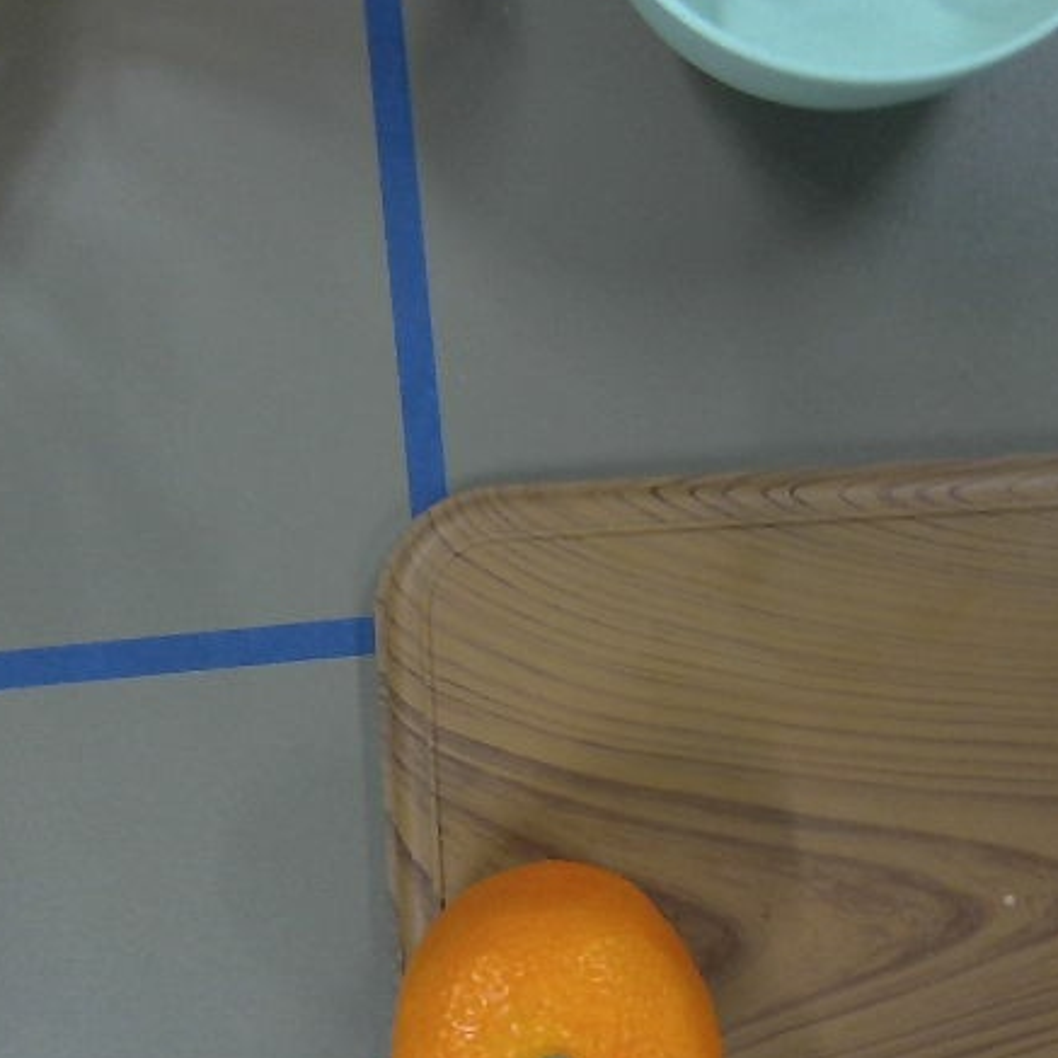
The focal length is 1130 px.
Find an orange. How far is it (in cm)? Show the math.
Pixel: (553, 1010)
Edges: (400, 996), (710, 996)
Apparent size = 710 - 400 = 310 px
Physical size: about 6.5 cm
Distance = focal length * physical size / apparent size = 1130 * 6.5 / 310 = 23.7 cm
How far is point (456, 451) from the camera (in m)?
0.29
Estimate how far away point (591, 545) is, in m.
0.28
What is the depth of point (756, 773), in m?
0.28
